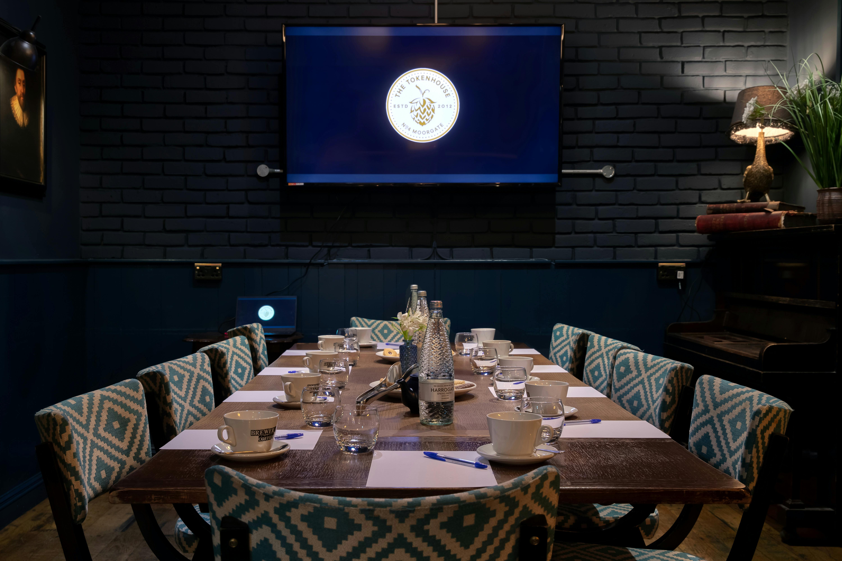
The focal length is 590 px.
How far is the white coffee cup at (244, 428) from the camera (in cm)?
111.4
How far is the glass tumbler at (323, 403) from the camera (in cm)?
138.7
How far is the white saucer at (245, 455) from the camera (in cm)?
110.5
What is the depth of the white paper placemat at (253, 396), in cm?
169.5
